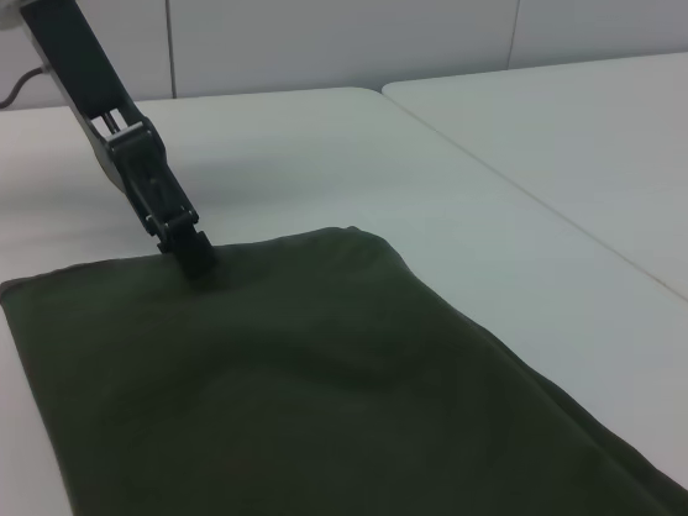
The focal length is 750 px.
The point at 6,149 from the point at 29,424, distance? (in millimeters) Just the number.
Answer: 327
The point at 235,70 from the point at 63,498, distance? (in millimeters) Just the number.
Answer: 520
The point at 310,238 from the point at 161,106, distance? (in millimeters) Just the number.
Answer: 287
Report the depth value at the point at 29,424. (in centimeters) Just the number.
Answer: 34.1
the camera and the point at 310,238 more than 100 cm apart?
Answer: Nope
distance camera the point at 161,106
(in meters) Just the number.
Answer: 0.704
